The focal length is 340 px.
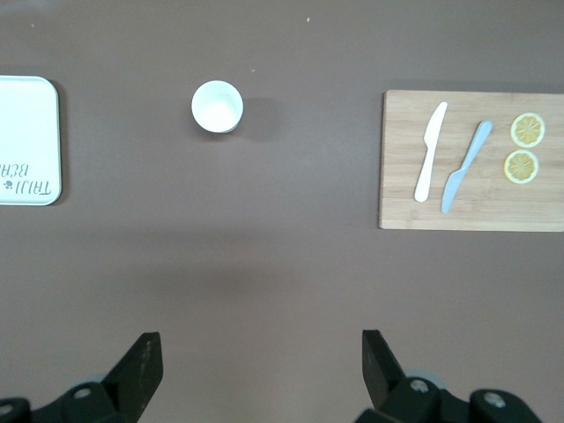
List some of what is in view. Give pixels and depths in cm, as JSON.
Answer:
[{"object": "board", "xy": [405, 203], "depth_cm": 59.0}]

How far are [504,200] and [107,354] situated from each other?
2.527 feet

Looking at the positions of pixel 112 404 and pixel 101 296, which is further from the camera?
pixel 101 296

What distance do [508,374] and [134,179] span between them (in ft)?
2.542

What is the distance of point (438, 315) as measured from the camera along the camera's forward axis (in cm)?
62.1

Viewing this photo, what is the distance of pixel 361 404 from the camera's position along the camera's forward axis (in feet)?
2.083

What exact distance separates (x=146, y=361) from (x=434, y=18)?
670mm

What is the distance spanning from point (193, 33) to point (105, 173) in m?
0.288

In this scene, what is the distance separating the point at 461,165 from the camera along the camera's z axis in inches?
23.08

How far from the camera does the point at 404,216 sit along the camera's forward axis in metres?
0.592

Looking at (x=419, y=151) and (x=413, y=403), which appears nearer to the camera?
(x=413, y=403)

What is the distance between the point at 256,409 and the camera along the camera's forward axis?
2.085ft

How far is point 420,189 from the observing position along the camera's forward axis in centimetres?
58.7

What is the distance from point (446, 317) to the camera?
0.621m

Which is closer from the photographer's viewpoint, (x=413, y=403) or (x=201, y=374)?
(x=413, y=403)

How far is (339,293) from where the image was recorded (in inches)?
24.31

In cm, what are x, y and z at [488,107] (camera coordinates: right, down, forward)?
(35.0, -18.0, 57.8)

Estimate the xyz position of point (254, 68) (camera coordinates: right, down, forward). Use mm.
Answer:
(-52, -249, 586)
